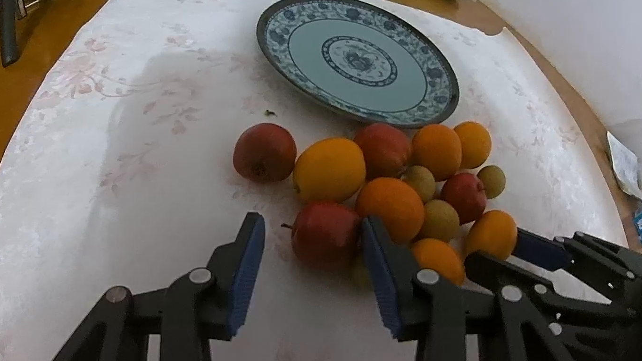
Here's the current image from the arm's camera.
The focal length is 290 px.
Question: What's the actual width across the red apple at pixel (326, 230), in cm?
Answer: 2.8 centimetres

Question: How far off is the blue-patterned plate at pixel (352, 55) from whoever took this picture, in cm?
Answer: 23.4 centimetres

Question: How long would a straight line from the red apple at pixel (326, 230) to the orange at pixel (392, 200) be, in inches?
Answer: 1.3 inches

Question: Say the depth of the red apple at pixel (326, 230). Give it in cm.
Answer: 11.5 centimetres

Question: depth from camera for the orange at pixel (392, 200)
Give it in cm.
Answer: 12.7 centimetres

